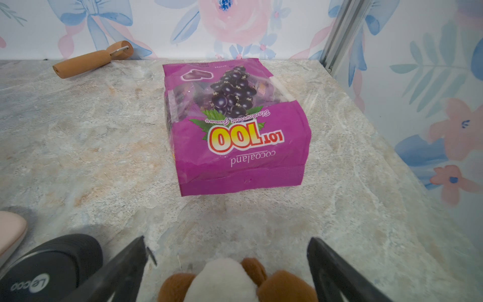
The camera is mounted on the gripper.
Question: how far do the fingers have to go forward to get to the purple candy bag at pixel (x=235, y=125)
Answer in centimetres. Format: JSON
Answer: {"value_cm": 9.1}

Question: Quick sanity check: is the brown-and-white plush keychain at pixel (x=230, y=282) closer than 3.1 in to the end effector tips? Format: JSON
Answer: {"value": true}

